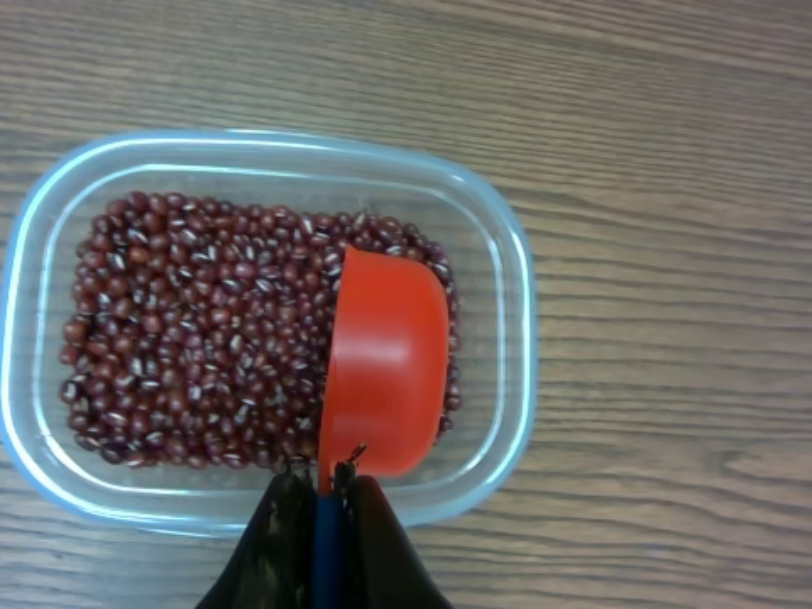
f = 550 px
| lateral move to align with the scoop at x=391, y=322 | right 12mm |
| gripper-frame up/down to the scoop | up 12mm |
| forward distance from the jaw tips along the gripper's axis to the scoop | 45mm |
